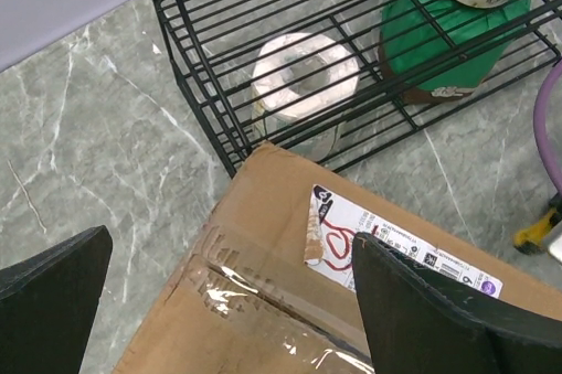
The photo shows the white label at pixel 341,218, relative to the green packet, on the left.
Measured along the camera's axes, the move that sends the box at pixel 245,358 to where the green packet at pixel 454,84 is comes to 22.2 cm to the right, 20.6 cm up and 21.4 cm forward.
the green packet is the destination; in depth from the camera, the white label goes farther
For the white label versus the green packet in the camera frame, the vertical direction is down.
